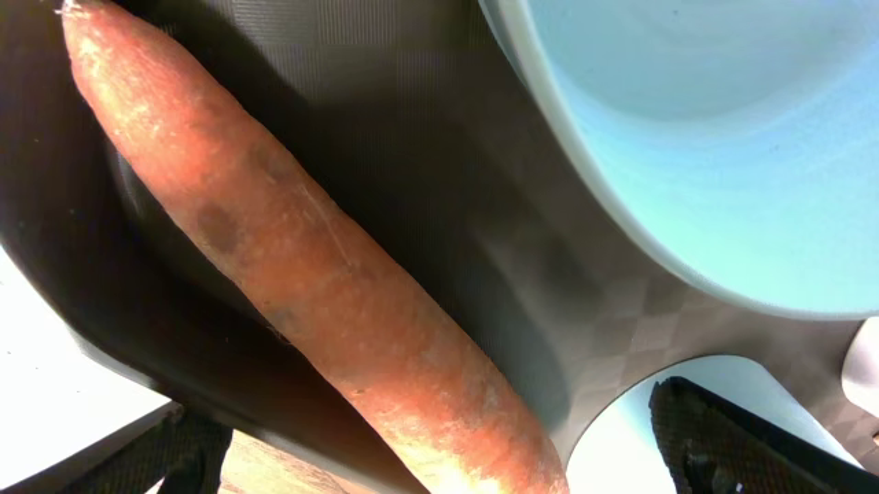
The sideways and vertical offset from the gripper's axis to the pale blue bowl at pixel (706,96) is 5.5 centimeters to the right and 6.0 centimeters up.
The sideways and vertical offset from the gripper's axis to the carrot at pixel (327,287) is 1.8 centimeters to the left and 3.4 centimeters up.
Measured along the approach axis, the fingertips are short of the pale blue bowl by 2.4 centimeters.
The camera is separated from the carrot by 7.3 centimeters.
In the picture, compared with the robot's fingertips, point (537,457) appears lower.
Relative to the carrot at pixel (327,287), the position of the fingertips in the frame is lower.
